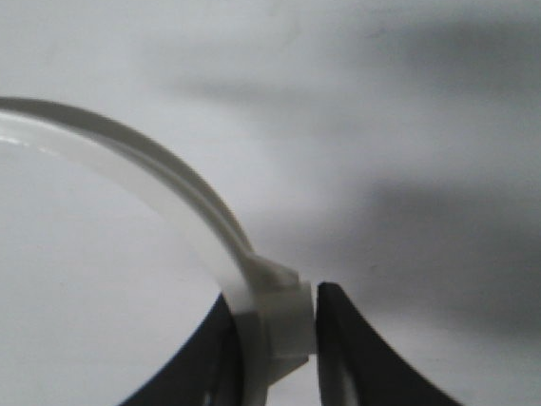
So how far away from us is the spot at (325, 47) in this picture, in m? 0.173 m.
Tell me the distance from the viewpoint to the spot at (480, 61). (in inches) 6.6 in.
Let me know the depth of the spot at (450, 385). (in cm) 20.0 cm.
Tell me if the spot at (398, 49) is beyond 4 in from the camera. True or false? True.
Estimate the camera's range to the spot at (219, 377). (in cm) 7.8 cm.
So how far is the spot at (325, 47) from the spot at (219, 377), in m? 0.132 m.
